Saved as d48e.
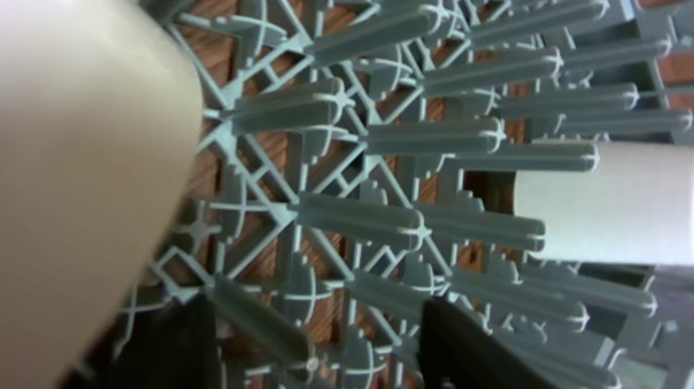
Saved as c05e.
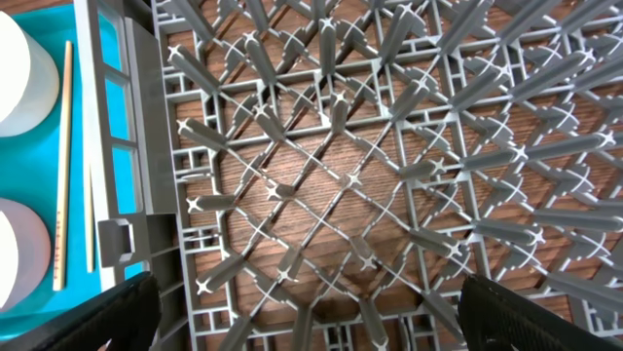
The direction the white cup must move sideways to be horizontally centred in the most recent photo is right.
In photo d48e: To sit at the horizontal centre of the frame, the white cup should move left.
